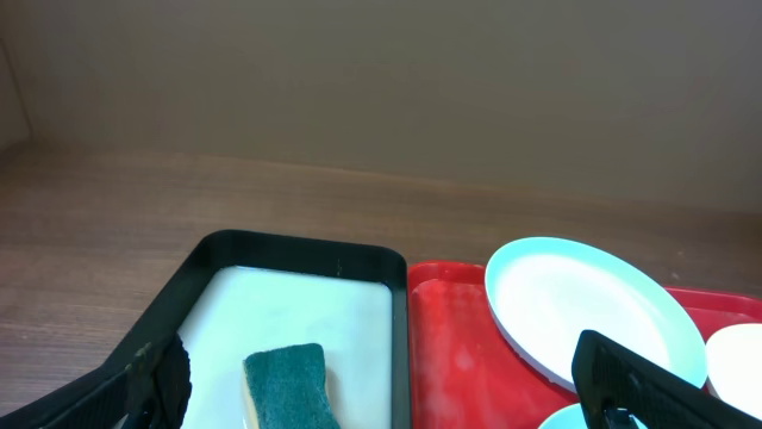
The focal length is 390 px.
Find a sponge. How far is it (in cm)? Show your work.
Location: (283, 371)
Edges: (245, 394), (324, 386)
Size in pixels = √((324 − 245)² + (394 − 386)²) = 79 px
Actual size ≈ 4.8 cm
Depth = focal length × actual size / size in pixels = 390 × 4.8 / 79 = 23.7 cm
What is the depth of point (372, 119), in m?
0.584
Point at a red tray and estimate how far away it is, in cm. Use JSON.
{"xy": [478, 387], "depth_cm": 28.8}
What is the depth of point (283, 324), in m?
0.319
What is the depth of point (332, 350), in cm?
30.1
